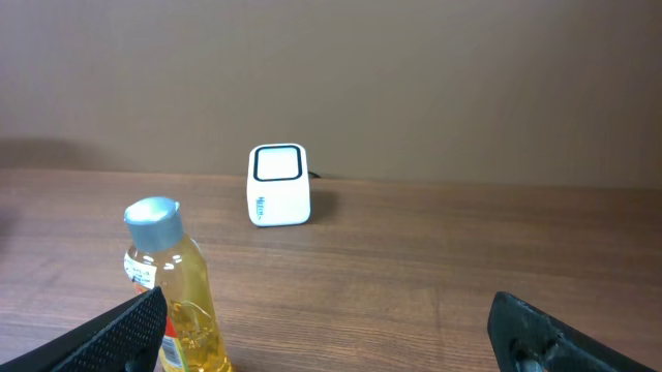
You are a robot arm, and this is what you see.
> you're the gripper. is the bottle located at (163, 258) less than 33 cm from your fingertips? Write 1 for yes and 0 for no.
1
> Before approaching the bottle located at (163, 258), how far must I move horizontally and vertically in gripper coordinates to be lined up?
left 10.2 cm, down 5.6 cm
